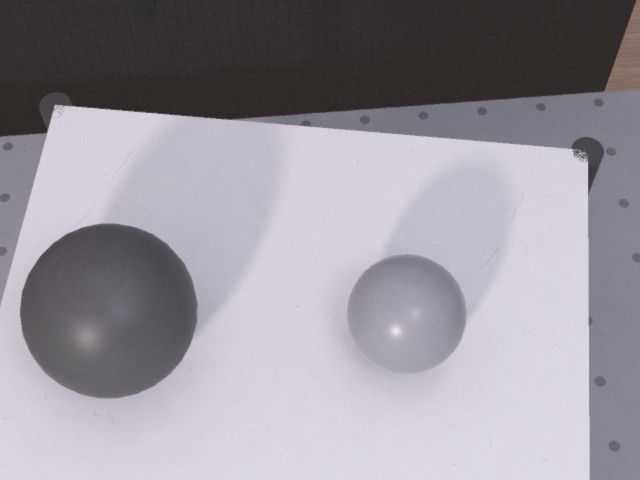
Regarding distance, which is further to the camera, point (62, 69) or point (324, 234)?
point (62, 69)

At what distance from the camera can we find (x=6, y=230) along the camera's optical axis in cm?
81.5

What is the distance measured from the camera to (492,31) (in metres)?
0.974

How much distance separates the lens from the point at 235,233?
414 mm

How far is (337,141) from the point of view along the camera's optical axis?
1.422 feet

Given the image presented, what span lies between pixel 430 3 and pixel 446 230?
21.94 inches

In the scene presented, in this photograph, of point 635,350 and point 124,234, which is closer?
point 124,234

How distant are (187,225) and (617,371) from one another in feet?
1.419

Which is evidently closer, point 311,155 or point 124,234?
point 124,234

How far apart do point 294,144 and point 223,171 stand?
0.029 m

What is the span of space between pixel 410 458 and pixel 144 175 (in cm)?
14.6

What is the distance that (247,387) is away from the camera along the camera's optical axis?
38.5 cm

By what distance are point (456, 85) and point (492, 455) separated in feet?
2.303

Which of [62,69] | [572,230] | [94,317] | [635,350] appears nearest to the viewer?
[94,317]

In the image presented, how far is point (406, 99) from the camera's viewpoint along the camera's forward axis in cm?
105.1

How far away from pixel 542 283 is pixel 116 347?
154 millimetres

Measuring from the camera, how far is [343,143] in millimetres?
433

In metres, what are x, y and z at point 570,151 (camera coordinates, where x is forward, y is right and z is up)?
(0.430, 0.095, 0.034)

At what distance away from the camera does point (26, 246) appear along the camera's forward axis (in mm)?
412

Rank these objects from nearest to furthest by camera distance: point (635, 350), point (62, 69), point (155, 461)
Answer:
1. point (155, 461)
2. point (635, 350)
3. point (62, 69)

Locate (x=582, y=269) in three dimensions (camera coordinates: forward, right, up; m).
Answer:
(0.406, 0.094, -0.011)

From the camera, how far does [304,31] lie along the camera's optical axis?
95.3 centimetres

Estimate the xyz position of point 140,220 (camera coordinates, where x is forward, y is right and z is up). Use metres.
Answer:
(0.417, -0.066, 0.007)
